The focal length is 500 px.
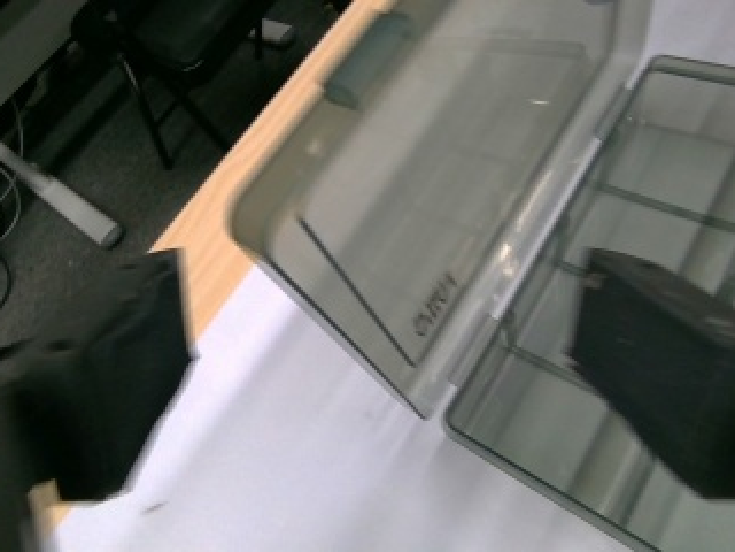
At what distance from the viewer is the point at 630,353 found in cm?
8.6

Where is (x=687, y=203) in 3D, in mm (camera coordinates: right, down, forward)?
(151, -34, 241)

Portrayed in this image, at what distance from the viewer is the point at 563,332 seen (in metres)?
0.229

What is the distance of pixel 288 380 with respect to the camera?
25.6cm

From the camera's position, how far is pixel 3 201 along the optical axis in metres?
1.434

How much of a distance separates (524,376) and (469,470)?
4.8cm

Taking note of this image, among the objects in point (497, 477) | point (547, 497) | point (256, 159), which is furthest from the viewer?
point (256, 159)

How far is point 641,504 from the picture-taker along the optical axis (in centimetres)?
19.3

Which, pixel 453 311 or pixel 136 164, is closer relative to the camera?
pixel 453 311

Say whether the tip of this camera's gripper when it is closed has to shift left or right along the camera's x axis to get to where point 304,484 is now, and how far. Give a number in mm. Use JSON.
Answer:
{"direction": "left", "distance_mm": 35}

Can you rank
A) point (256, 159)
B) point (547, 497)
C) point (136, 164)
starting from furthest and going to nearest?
point (136, 164)
point (256, 159)
point (547, 497)

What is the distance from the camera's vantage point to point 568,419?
21.2 centimetres

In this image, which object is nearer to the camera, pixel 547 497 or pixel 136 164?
pixel 547 497

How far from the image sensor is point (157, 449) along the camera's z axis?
0.841 ft

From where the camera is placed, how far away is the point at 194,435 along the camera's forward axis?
0.255m

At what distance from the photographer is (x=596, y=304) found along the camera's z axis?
9.4 cm

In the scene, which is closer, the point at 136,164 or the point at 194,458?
the point at 194,458

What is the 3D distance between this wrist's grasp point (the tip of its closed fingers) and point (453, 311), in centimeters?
12.9

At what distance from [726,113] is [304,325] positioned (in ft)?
0.745

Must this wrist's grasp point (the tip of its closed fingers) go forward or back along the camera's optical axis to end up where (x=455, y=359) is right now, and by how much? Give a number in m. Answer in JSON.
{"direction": "forward", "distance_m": 0.112}

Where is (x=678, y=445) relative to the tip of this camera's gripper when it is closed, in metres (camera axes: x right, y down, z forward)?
(0.042, 0.023, -0.035)

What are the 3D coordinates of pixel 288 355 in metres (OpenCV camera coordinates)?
(-0.042, 0.042, 0.262)

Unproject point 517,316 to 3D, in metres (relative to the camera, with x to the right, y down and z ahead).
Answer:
(0.070, 0.019, 0.234)

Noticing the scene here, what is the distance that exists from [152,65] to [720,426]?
0.971m

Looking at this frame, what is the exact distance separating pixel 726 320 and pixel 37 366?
0.094 metres

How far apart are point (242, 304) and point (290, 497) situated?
0.108 m

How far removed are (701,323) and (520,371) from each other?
158mm
